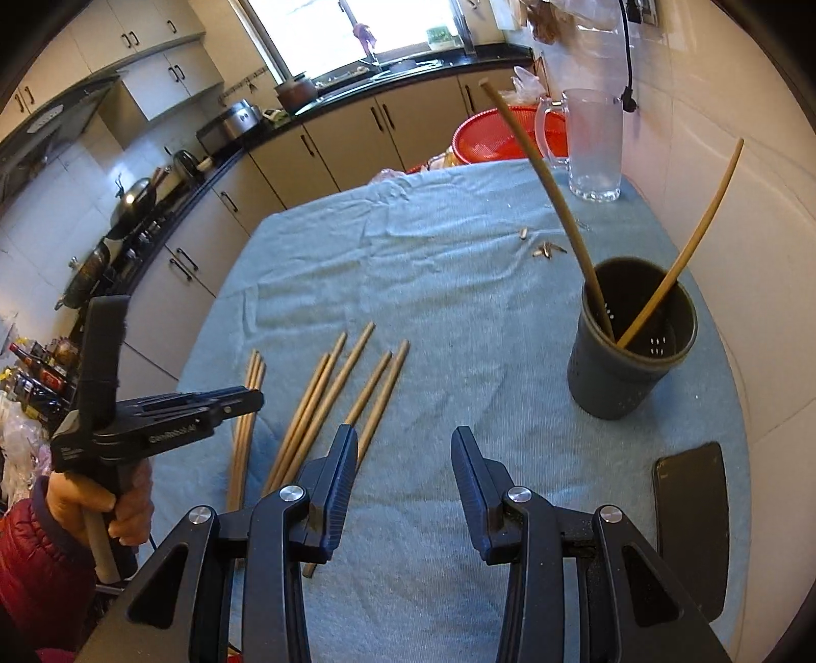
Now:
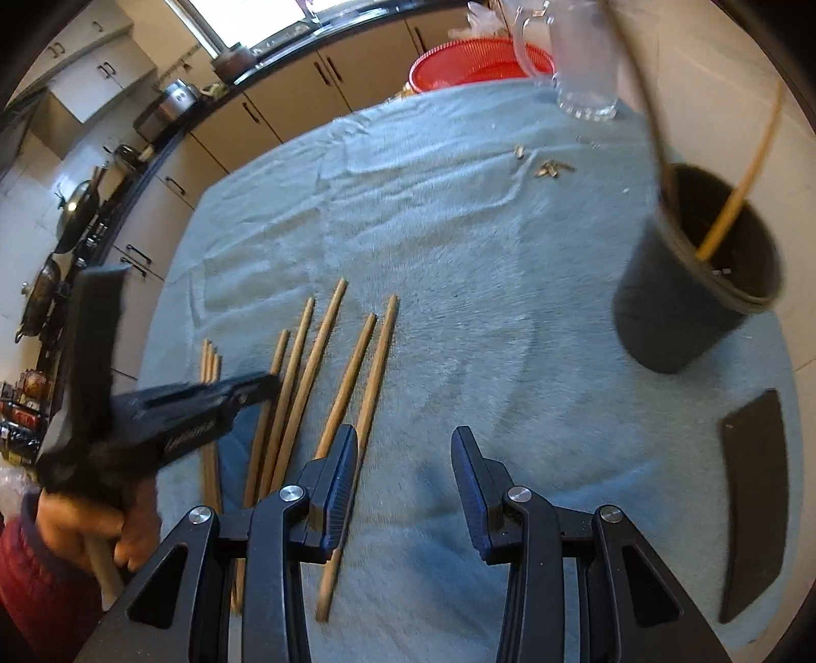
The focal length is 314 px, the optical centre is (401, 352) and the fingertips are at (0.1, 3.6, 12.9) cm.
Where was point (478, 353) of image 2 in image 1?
[459, 389]
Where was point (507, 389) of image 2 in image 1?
[476, 417]
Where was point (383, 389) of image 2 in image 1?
[388, 406]
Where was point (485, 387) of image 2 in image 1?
[460, 414]
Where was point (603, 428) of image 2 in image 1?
[545, 455]
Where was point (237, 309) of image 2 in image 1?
[284, 331]
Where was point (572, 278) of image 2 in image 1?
[541, 341]
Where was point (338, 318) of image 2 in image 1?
[363, 351]
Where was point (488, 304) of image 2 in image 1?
[474, 355]
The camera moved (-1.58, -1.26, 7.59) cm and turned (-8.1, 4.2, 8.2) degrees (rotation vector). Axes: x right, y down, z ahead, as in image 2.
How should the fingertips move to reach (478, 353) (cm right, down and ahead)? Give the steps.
Match in image 1: (459, 389)
Lens distortion: small
Corrected for the turn = (459, 389) rotated by (8.1, -4.2, -8.2) degrees = (437, 338)
Shift in x = 437 - 478 = -41 px
Pixels from centre = 437 - 401 = 36 px
Depth = (focal length × move right - pixels from centre × move ahead) / shift = (314 × (-1.58) - 36 × 7.59) / (-41) = (-496.12 - 273.24) / (-41) = -769.36 / (-41) = 18.8 cm
Right of the camera = (x - centre x) × depth / focal length = (478 - 401) × 18.8 / 314 = 4.6 cm
Down from the camera = (y - centre y) × depth / focal length = (353 - 352) × 18.8 / 314 = 0.1 cm
Offset = (right, down, depth) - fingertips = (4.6, 0.1, 18.8) - (0.1, 3.6, 12.9) = (4.5, -3.5, 5.9) cm
Would the fingertips close on that exact spot? no
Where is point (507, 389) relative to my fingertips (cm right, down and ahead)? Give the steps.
Match in image 1: (476, 417)
Lens distortion: small
Corrected for the turn = (476, 417) rotated by (8.1, -4.2, -8.2) degrees = (456, 362)
Shift in x = 456 - 507 = -51 px
Pixels from centre = 456 - 401 = 55 px
Depth = (focal length × move right - pixels from centre × move ahead) / shift = (314 × (-1.58) - 55 × 7.59) / (-51) = (-496.12 - 417.45) / (-51) = -913.57 / (-51) = 17.9 cm
Right of the camera ≈ 6.4 cm
Down from the camera ≈ 2.2 cm
Offset = (right, down, depth) - fingertips = (6.4, 2.2, 17.9) - (0.1, 3.6, 12.9) = (6.3, -1.4, 5.0) cm
Would the fingertips close on that exact spot? no
